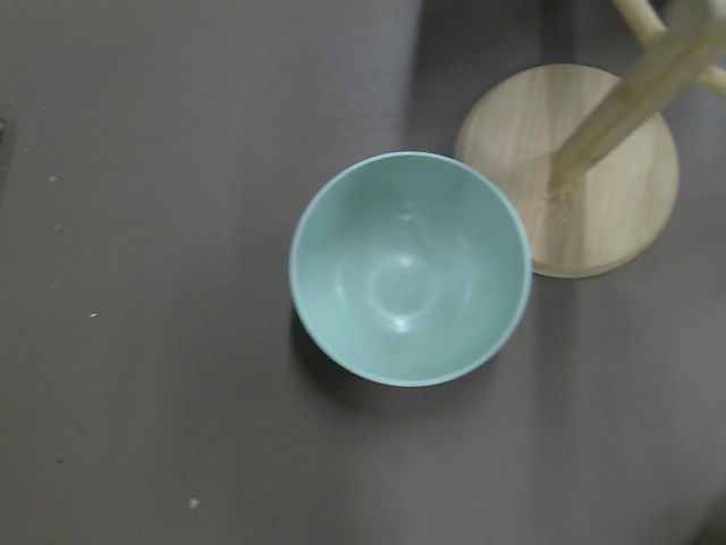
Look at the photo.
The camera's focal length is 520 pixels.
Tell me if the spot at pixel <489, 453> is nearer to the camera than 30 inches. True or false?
true
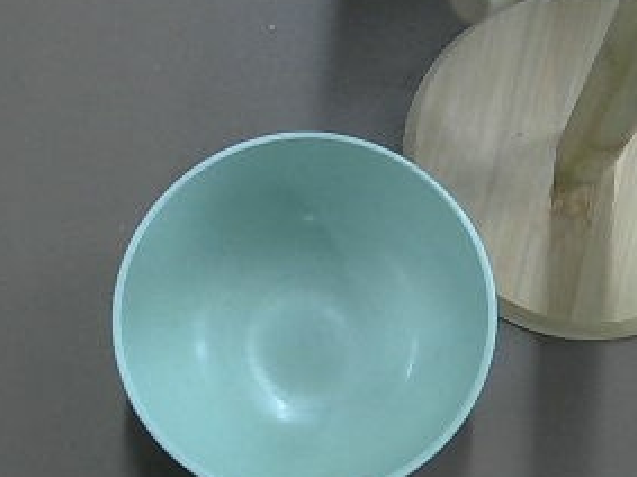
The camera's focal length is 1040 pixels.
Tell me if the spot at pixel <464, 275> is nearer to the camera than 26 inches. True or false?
true
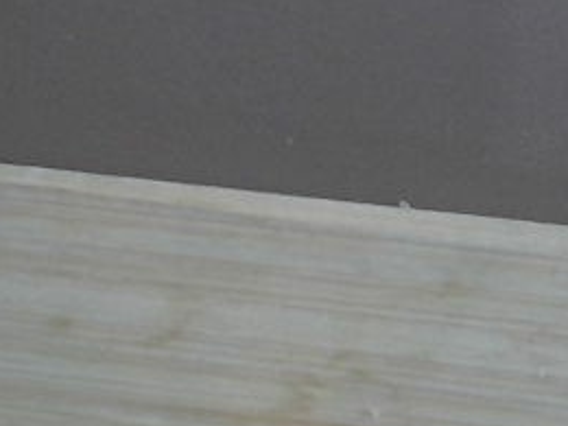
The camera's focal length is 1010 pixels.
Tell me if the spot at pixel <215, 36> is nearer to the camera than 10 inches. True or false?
true
